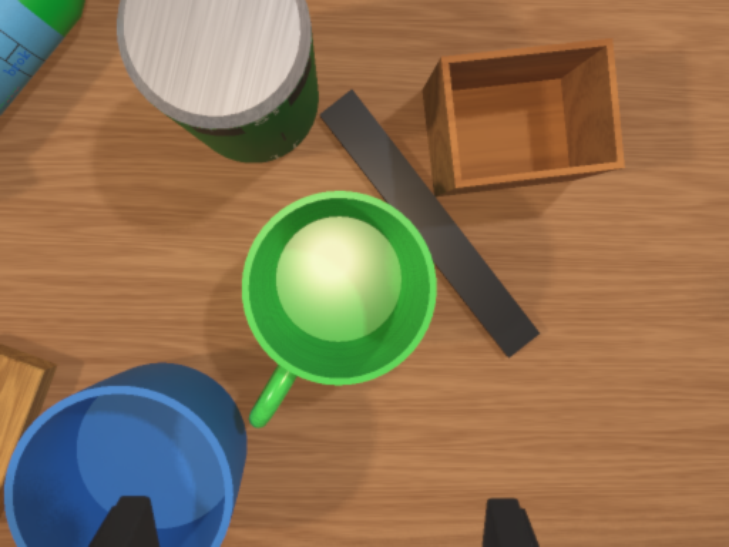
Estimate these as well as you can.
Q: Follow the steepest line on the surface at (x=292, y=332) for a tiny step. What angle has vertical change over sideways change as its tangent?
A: 82°
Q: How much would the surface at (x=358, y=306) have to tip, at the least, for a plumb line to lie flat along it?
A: 90°
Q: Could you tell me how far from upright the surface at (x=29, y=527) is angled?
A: 2°
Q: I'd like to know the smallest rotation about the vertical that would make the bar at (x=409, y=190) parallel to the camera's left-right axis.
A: 52°
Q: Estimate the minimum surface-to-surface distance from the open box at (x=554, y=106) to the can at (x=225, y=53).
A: 5.9 cm
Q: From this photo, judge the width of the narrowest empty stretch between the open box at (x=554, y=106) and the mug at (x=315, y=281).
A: 2.8 cm
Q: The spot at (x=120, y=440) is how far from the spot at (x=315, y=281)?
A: 14.2 cm
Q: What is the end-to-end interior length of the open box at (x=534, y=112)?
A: 7.6 cm
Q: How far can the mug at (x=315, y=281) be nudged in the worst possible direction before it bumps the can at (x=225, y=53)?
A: 3.2 cm
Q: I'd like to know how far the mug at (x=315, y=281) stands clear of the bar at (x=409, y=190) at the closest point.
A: 1.0 cm
